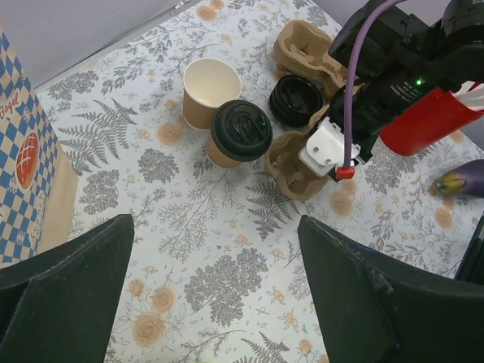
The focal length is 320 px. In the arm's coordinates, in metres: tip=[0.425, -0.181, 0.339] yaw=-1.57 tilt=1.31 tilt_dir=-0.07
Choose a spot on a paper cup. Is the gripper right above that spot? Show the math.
Paper cup: pixel (211, 81)
Going straight down, the gripper lands at: (160, 291)
Offset right in the picture ≈ 0.046 m
Offset up in the picture ≈ 0.291 m
Picture right, in the arm's axes = (cos(yaw), sin(yaw)) = (cos(-1.57), sin(-1.57)) = (0.001, -1.000)
Picture up, in the arm's axes = (-sin(yaw), cos(yaw)) = (1.000, 0.001)
Move = offset right × picture right + offset up × picture up = 0.046 × (0.001, -1.000) + 0.291 × (1.000, 0.001) = (0.291, -0.046) m
New position = tip + move = (0.425, -0.181) + (0.291, -0.046) = (0.716, -0.227) m
Length of the move = √(0.291² + (-0.046)²) = 0.295 m
Lined up (within 0.02 m)? 0.295 ≥ 0.02, so no
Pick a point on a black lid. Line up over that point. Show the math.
Black lid: pixel (240, 129)
Going straight down, the gripper lands at: (160, 291)
Offset right in the picture ≈ 0.080 m
Offset up in the picture ≈ 0.198 m
Picture right, in the arm's axes = (cos(yaw), sin(yaw)) = (cos(-1.57), sin(-1.57)) = (0.001, -1.000)
Picture up, in the arm's axes = (-sin(yaw), cos(yaw)) = (1.000, 0.001)
Move = offset right × picture right + offset up × picture up = 0.080 × (0.001, -1.000) + 0.198 × (1.000, 0.001) = (0.198, -0.080) m
New position = tip + move = (0.425, -0.181) + (0.198, -0.080) = (0.623, -0.261) m
Length of the move = √(0.198² + (-0.080)²) = 0.214 m
Lined up before the move (within 0.02 m)? 0.214 ≥ 0.02, so no
